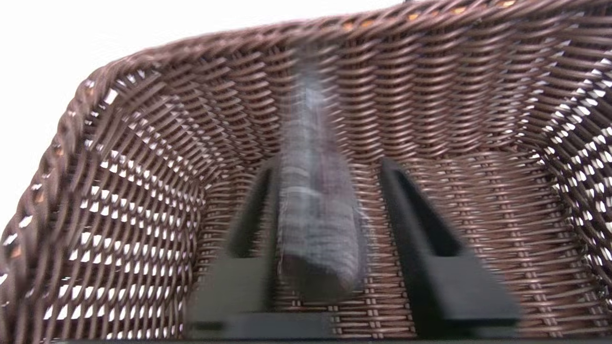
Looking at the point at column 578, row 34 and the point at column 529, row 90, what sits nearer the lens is the point at column 578, row 34.
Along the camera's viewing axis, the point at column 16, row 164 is 0.303 m out.
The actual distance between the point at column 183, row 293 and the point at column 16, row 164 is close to 0.249 m.
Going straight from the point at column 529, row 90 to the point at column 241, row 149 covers 0.185 m.
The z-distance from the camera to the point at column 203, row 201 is 0.233 m.
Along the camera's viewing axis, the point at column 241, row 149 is 0.224 m out.
